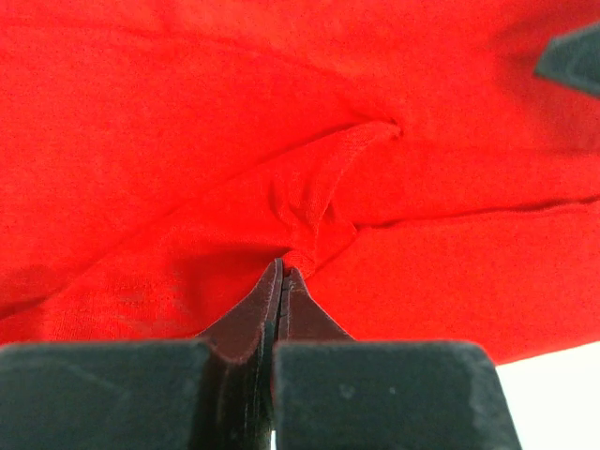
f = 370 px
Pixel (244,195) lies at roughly one hundred sixty-one millimetres from the camera.
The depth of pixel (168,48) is one hundred forty-one millimetres.
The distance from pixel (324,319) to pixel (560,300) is two hundred thirty-eight millimetres.
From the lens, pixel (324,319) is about ninety-one millimetres away.
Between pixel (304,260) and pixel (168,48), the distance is one hundred five millimetres.
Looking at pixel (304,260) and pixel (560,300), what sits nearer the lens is pixel (304,260).
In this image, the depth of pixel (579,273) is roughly two hundred fifty-two millimetres.
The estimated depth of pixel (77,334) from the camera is one hundred fifty-two millimetres.
